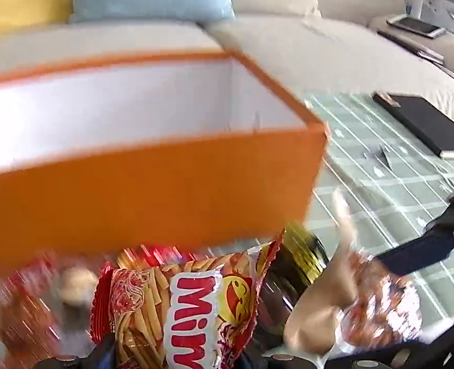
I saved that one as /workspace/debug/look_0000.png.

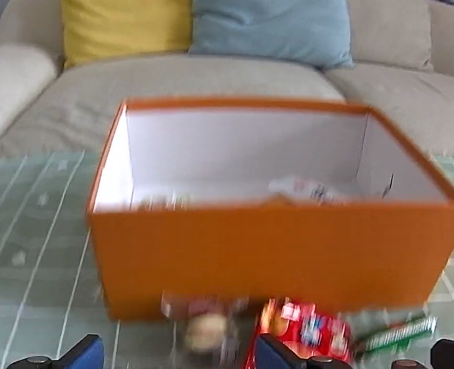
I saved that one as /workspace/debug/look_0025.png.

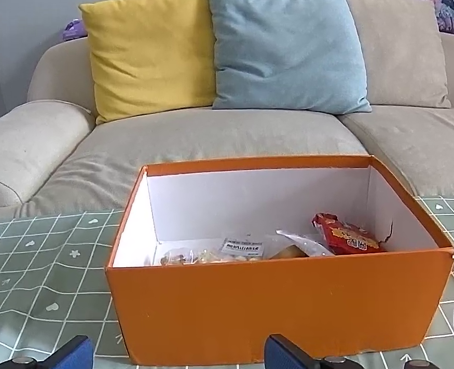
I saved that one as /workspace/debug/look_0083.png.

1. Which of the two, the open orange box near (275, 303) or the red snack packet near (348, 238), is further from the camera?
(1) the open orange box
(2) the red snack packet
(2) the red snack packet
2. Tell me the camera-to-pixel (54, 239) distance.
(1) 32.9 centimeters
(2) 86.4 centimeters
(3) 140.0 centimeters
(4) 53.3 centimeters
(4) 53.3 centimeters
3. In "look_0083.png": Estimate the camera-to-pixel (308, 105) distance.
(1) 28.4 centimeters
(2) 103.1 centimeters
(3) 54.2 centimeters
(2) 103.1 centimeters
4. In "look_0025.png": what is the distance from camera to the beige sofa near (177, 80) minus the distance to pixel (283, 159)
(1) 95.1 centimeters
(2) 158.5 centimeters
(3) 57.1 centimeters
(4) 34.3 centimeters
(4) 34.3 centimeters
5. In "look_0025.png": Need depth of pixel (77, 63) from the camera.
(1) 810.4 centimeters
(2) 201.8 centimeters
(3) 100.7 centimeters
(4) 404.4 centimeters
(3) 100.7 centimeters
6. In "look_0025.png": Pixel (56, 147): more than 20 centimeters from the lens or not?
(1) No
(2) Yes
(2) Yes
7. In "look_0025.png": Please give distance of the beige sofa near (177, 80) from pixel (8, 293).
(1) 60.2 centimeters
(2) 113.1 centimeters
(1) 60.2 centimeters
